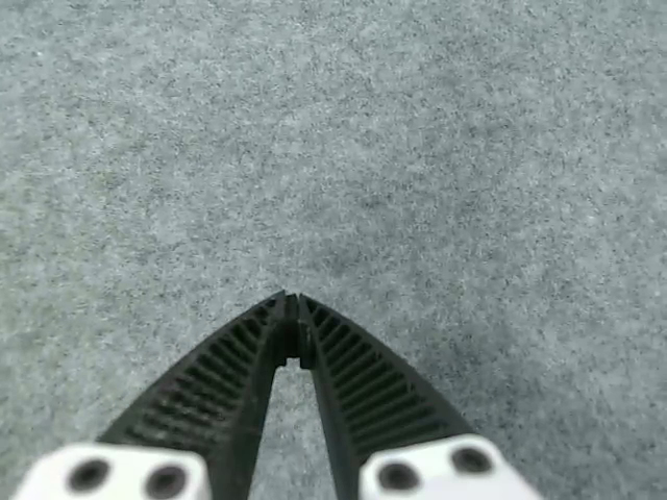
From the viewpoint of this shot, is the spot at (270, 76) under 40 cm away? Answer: Yes.
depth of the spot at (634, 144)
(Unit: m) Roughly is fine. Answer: 0.21
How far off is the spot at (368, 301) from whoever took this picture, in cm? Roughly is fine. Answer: 18
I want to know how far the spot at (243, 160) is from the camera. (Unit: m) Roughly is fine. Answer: 0.20
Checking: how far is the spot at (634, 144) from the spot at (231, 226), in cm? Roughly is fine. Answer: 18
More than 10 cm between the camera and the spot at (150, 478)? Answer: No.
